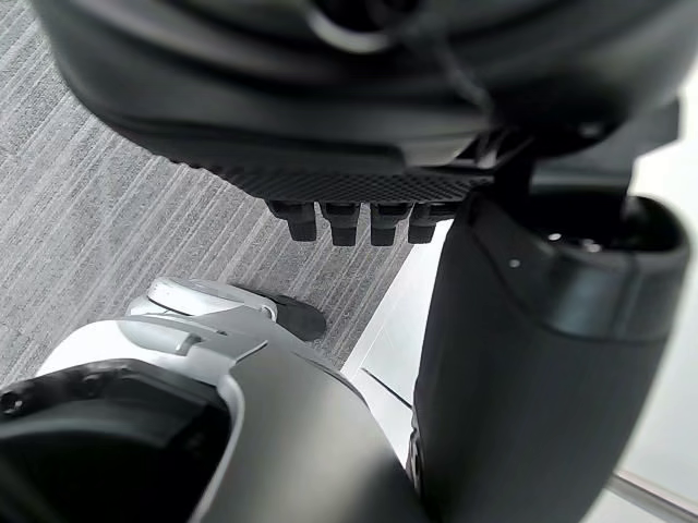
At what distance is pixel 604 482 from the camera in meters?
0.06

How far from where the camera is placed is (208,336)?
93mm

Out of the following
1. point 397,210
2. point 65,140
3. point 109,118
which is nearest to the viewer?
point 109,118

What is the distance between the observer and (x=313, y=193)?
0.08 meters

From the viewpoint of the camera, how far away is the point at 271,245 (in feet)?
1.98

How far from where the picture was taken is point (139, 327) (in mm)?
90

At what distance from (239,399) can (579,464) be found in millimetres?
62

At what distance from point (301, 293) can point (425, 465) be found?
562mm

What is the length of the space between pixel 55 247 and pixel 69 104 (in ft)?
0.77

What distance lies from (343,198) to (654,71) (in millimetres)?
61

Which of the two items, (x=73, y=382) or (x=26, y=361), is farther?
(x=26, y=361)

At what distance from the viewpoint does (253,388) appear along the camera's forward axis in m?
0.07

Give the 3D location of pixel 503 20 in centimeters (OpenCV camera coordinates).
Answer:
(1.6, -3.1, 3.8)

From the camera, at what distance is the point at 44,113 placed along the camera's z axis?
0.51m

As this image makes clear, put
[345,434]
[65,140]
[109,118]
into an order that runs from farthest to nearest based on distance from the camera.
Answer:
1. [65,140]
2. [345,434]
3. [109,118]

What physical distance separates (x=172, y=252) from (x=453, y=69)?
0.62 meters

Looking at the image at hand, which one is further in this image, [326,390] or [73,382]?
[326,390]

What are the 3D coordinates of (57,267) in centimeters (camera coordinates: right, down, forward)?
(-49.9, -1.9, 52.3)

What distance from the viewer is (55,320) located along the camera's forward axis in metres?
0.53

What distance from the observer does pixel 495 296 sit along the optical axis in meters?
0.05

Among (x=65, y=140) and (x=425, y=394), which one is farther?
(x=65, y=140)

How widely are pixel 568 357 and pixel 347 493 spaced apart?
0.05m

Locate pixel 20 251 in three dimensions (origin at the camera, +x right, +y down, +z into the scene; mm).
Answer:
(-553, -45, 511)
